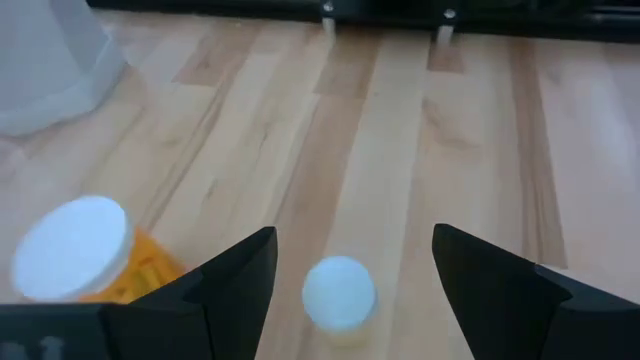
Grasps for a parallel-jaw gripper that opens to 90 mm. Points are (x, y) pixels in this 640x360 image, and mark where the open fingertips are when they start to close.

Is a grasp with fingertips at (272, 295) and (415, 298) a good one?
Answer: Yes

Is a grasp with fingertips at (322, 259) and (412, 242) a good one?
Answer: No

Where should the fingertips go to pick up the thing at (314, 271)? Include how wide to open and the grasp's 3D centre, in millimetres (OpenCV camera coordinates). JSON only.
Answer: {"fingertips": [[288, 321], [396, 302]], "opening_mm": 48, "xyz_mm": [9, 56, 141]}

